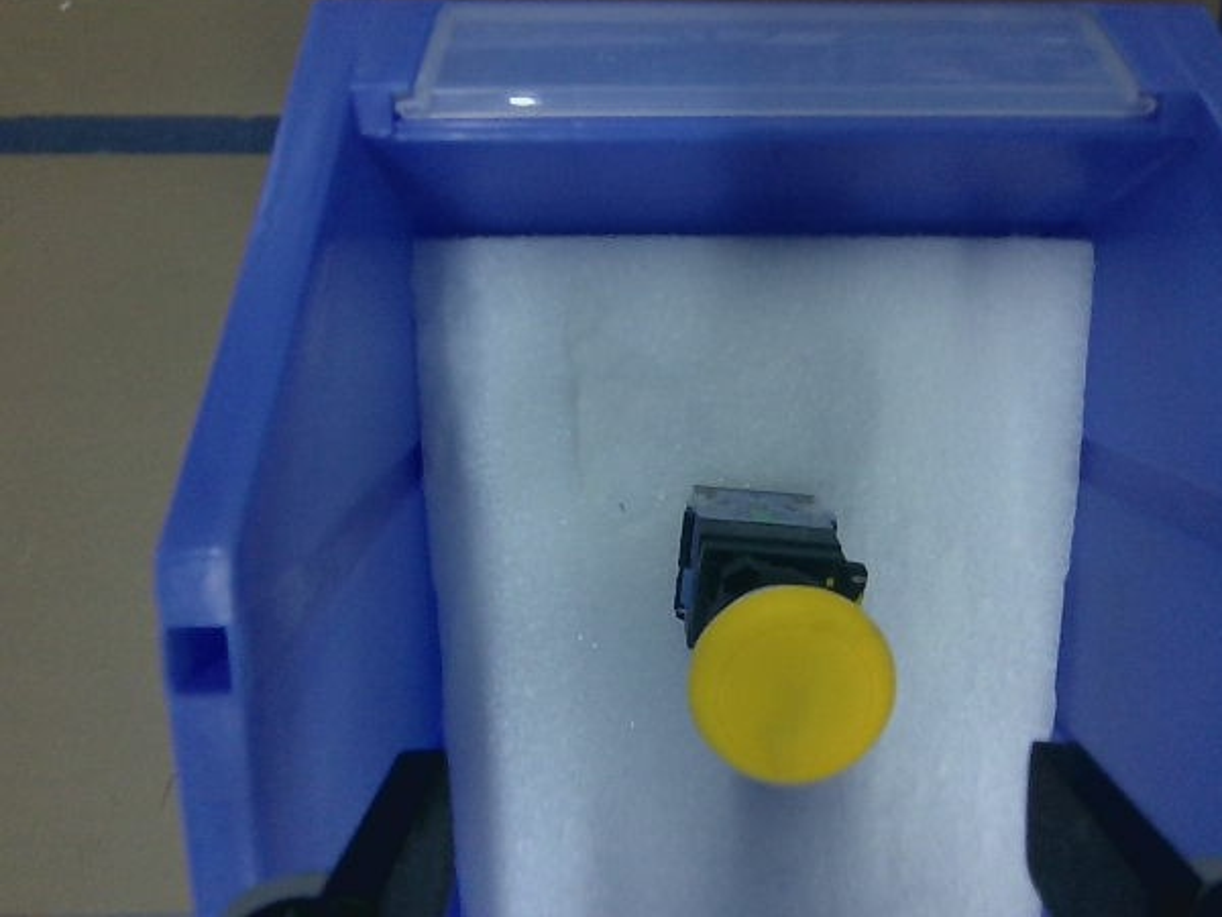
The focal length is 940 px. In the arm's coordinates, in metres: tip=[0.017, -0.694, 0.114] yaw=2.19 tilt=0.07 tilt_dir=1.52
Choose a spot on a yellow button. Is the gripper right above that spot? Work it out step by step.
Yellow button: at (793, 683)
Where the gripper would land: (722, 736)
Error right in the image: about 0.013 m
Error up in the image: about 0.010 m
Image right, in the arm's axes = (cos(yaw), sin(yaw)) = (cos(2.19), sin(2.19)) = (-0.580, 0.814)
Image up, in the arm's axes = (-sin(yaw), cos(yaw)) = (-0.814, -0.580)
Move = error right * image right + error up * image up = 0.013 * (-0.580, 0.814) + 0.010 * (-0.814, -0.580) = (-0.016, 0.005) m
Goal = tip + move = (0.017, -0.694) + (-0.016, 0.005) = (0.001, -0.689) m
Length of the move = sqrt((-0.016)^2 + 0.005^2) = 0.017 m
Lined up (within 0.02 m)? 0.017 < 0.02, so yes
